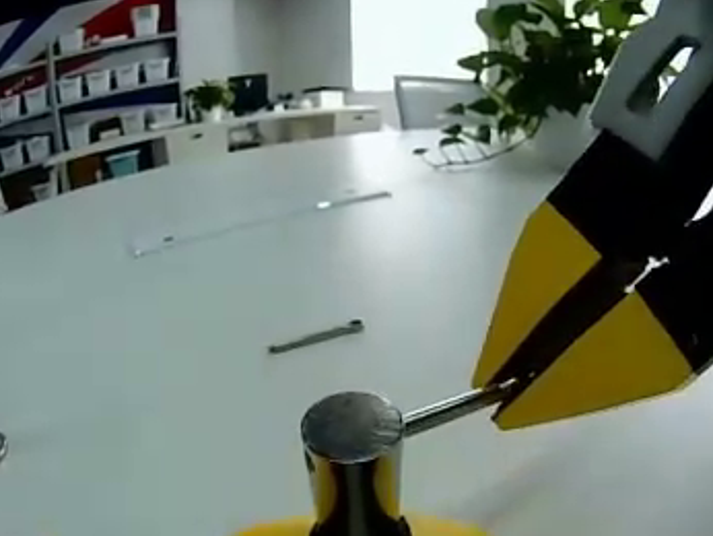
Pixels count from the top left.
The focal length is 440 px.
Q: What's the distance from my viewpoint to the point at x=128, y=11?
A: approximately 421.4 centimetres
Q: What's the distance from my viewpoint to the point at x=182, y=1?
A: approximately 436.0 centimetres
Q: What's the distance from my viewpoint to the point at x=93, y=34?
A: approximately 407.6 centimetres
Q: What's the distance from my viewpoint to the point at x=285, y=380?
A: approximately 19.6 centimetres
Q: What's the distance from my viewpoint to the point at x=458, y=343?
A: approximately 22.1 centimetres
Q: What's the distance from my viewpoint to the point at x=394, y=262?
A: approximately 32.5 centimetres
